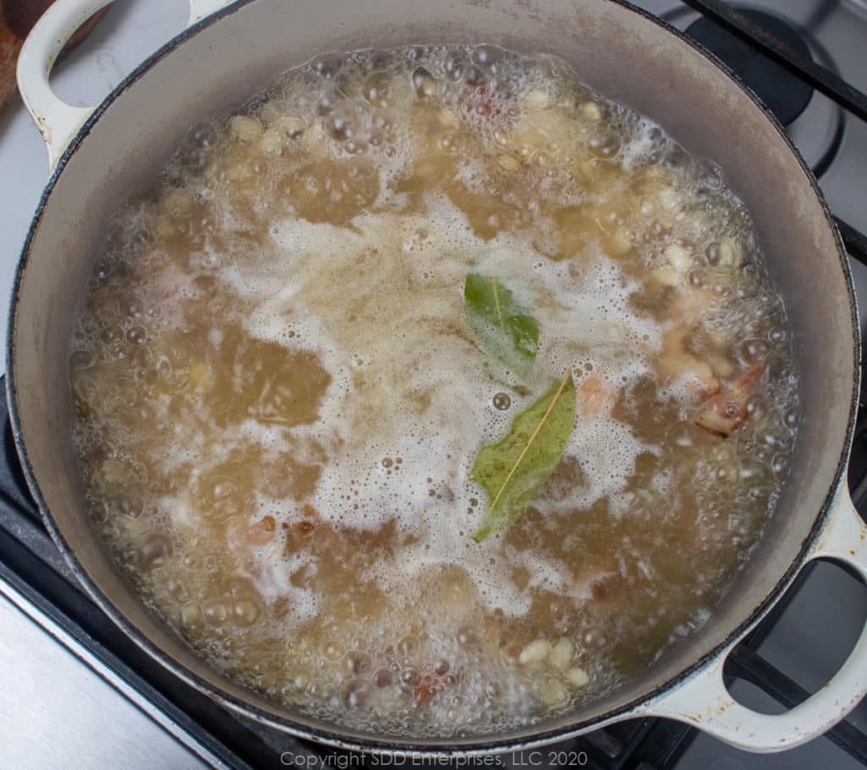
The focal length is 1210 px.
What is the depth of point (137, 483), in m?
0.450
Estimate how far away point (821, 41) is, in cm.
48.2
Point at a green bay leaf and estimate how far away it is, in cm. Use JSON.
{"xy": [524, 457], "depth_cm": 44.9}
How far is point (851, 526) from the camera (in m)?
0.404
